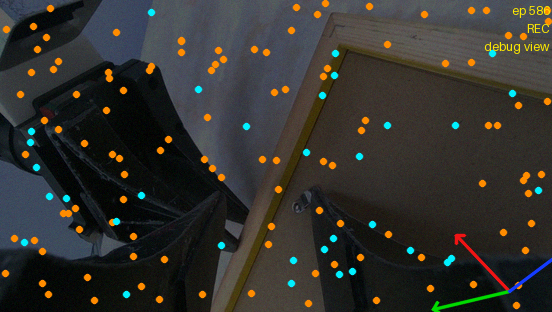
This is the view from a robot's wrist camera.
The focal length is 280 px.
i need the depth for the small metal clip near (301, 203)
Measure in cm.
16.2 centimetres
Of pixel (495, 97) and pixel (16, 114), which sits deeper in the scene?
pixel (16, 114)
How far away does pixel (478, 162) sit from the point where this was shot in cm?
10.2 centimetres
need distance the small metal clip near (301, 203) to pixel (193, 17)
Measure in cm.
29.2 centimetres
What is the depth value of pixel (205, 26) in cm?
31.0 centimetres
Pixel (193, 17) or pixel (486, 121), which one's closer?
pixel (486, 121)
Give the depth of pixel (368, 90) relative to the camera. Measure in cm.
13.6 centimetres
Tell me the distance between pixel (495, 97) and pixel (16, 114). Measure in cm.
19.6 centimetres
